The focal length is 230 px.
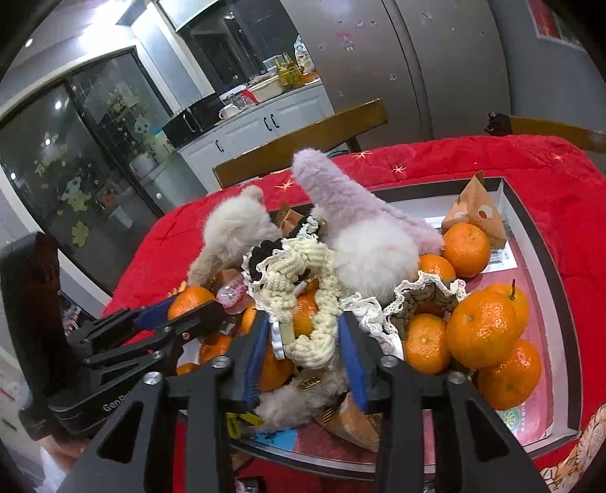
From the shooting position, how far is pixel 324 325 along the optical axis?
125 mm

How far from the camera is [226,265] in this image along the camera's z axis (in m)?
0.183

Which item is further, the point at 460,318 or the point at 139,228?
the point at 139,228

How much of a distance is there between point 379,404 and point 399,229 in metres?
0.091

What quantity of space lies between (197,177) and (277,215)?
6.382ft

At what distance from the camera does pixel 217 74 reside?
145.9 cm

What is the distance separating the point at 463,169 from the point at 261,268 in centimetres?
26.4

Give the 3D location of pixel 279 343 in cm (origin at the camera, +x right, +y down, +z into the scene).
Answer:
(-1.1, 4.2, 11.0)

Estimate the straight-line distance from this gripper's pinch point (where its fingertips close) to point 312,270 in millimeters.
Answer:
30

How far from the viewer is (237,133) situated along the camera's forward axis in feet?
4.781

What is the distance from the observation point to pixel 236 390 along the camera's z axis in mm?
67

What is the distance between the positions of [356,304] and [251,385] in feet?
0.219

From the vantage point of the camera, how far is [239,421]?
0.110 metres

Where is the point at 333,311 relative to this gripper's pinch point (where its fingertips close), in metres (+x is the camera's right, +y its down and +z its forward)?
(0.016, -0.007, -0.002)

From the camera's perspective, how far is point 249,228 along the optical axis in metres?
0.174

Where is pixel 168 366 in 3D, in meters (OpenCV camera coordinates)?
(-0.068, 0.055, 0.096)

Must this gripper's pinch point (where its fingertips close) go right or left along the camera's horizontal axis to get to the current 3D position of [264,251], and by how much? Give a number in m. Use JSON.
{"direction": "left", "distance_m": 0.029}

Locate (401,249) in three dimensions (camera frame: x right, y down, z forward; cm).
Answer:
(5.2, -0.4, 11.6)

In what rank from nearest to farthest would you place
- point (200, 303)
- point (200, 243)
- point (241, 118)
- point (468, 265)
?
point (468, 265)
point (200, 303)
point (200, 243)
point (241, 118)

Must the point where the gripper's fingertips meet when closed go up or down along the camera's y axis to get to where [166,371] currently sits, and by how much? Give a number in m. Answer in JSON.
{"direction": "down", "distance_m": 0.020}

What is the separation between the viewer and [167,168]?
1712 millimetres

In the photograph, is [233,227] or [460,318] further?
[233,227]

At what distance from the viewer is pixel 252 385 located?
0.241 feet

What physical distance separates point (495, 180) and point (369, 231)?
149 mm

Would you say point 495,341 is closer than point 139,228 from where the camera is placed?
Yes

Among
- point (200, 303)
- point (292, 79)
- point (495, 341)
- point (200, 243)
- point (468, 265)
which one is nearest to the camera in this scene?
point (495, 341)

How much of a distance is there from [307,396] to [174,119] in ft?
6.486
